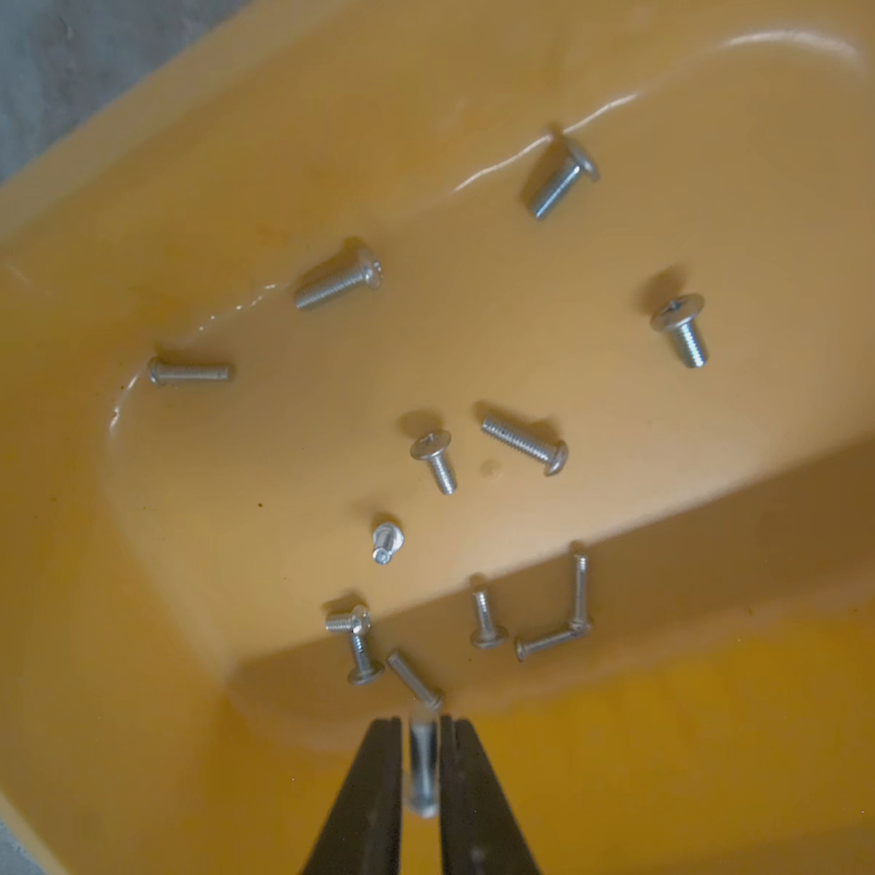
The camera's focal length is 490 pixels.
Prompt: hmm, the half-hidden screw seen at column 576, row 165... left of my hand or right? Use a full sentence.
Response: Horizontally, the half-hidden screw seen at column 576, row 165 is offset from the gripper to the right.

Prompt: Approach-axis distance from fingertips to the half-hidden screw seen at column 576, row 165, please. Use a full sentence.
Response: The axial distance from the jaws to the half-hidden screw seen at column 576, row 165 is 6.0 centimetres.

